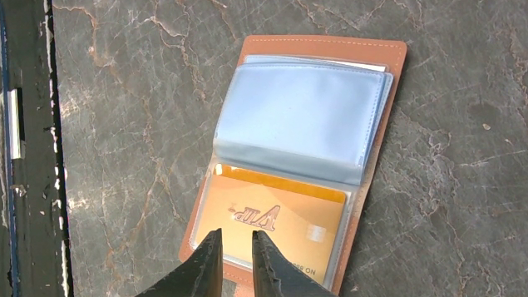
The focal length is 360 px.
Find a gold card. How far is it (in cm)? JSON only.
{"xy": [253, 201], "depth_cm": 21.9}
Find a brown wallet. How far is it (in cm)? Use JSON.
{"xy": [331, 47], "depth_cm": 21.1}
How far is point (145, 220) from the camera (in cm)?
26.6
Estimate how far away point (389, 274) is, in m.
0.196
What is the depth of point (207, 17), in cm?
26.0
